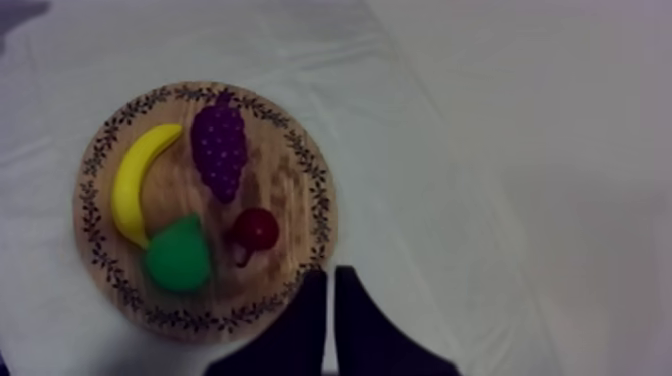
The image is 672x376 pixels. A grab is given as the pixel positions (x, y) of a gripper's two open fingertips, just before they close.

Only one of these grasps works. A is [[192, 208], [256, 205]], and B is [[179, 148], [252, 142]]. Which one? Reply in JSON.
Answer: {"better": "B", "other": "slips"}

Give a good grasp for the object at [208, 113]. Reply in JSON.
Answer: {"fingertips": [[183, 158], [251, 153]]}

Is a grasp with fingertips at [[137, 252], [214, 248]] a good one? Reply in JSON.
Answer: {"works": true}

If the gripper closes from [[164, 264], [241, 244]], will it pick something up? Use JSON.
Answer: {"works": false, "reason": "finger_hits_object"}

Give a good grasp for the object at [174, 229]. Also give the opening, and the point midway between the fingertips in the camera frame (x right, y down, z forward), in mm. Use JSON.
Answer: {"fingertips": [[135, 255], [215, 246]], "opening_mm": 83, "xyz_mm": [-169, 61, 354]}

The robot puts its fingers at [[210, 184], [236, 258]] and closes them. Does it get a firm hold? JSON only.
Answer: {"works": false, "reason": "slips"}

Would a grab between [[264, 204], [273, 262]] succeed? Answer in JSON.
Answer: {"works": true}

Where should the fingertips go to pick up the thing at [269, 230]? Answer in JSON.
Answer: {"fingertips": [[232, 210], [276, 256]]}

